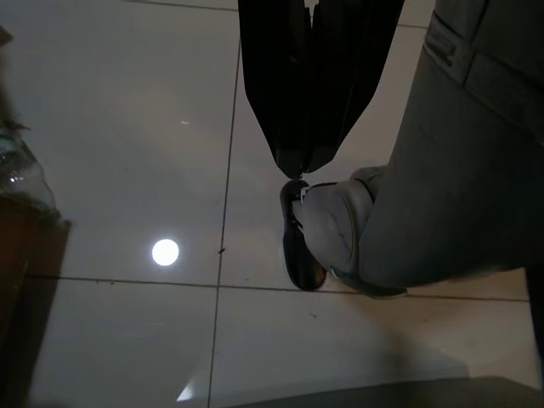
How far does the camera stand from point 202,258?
56.6 centimetres

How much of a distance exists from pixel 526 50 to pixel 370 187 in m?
0.14

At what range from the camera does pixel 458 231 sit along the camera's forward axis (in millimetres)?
137

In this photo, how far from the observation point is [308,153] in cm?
8.5

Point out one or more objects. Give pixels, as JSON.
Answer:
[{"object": "dark shoe", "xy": [299, 259]}]

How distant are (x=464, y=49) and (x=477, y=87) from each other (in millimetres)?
12

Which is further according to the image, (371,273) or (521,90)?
(371,273)

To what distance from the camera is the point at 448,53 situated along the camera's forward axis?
0.11 meters

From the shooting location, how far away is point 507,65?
3.69 inches

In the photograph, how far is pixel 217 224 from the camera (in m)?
0.58

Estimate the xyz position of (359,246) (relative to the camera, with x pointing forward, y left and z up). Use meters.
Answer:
(0.217, -0.057, -0.024)

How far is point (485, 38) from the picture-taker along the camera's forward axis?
3.77 inches

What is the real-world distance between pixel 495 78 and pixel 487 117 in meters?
0.01

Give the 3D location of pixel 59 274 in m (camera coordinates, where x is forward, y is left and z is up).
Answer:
(0.530, 0.338, -0.103)

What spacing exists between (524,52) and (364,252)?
0.14 metres

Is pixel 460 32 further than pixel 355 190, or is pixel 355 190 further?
pixel 355 190

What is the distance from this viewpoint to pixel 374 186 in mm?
219
